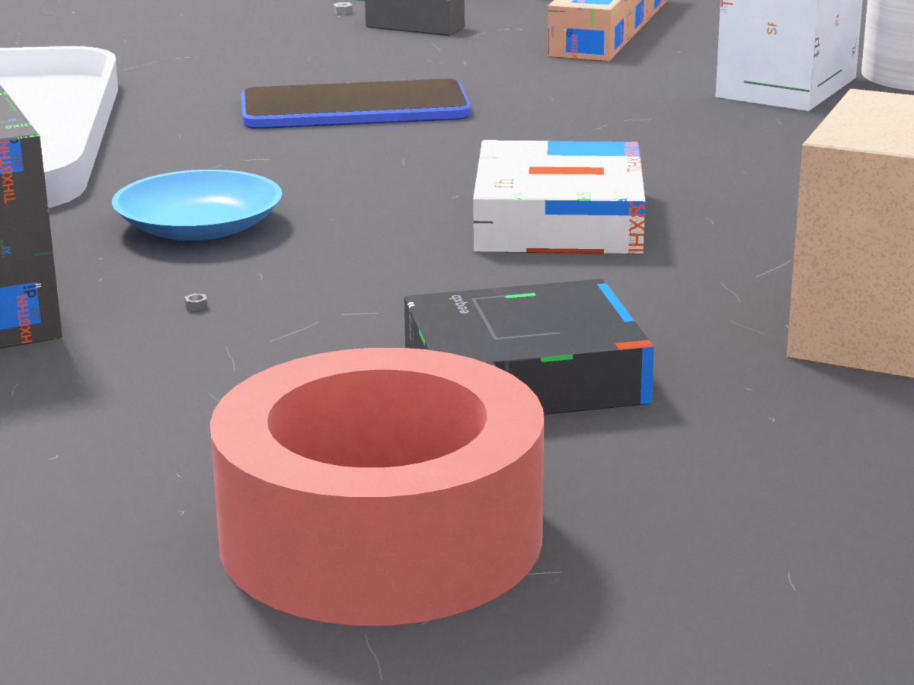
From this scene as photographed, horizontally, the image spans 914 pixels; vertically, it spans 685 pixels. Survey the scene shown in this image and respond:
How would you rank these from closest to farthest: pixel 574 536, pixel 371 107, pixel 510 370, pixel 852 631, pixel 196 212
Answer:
1. pixel 852 631
2. pixel 574 536
3. pixel 510 370
4. pixel 196 212
5. pixel 371 107

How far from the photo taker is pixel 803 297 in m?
0.751

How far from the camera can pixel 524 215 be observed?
87.4 centimetres

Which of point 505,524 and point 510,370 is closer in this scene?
point 505,524

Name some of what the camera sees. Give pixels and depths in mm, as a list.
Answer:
- box (543,340): 719 mm

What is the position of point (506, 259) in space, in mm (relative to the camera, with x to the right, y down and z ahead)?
(25, -41, 876)

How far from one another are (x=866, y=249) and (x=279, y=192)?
1.067 ft

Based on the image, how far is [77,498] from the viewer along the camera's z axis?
657 mm

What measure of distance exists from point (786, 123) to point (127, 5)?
0.560 meters

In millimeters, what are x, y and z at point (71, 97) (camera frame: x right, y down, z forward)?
(-247, -158, 1133)

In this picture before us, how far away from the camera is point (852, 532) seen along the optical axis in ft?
2.066

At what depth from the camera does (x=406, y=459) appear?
2.162 ft

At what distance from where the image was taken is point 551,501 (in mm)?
652

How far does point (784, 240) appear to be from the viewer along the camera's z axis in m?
0.897

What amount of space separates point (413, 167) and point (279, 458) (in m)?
0.449

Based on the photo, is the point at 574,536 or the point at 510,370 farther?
the point at 510,370

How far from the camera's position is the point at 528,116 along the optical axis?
1096 mm

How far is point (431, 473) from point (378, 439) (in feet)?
0.286
